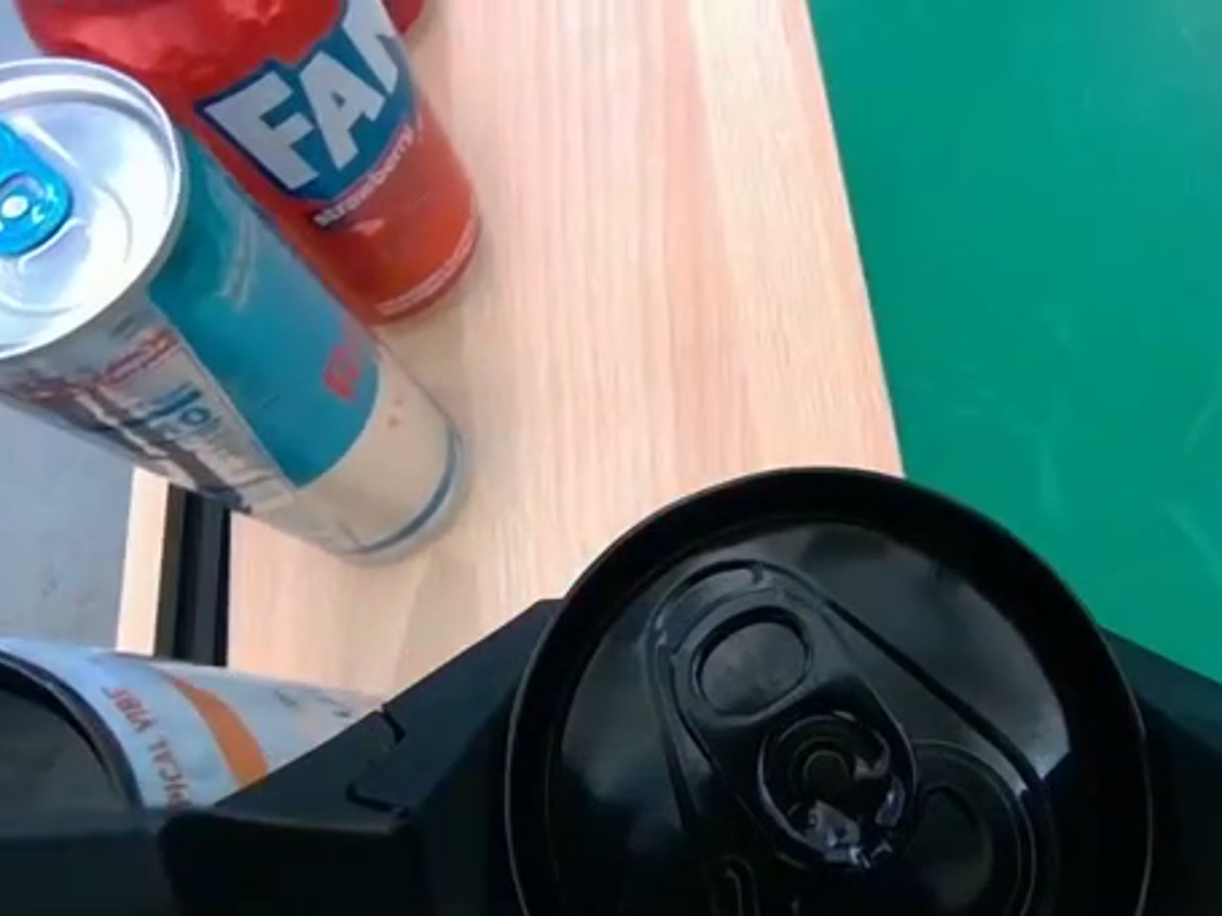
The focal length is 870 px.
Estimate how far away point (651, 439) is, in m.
0.250
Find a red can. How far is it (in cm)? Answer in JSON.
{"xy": [275, 76], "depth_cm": 17.9}
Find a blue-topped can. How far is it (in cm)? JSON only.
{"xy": [73, 269], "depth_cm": 13.1}
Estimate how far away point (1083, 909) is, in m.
0.070
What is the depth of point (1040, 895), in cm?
7.0
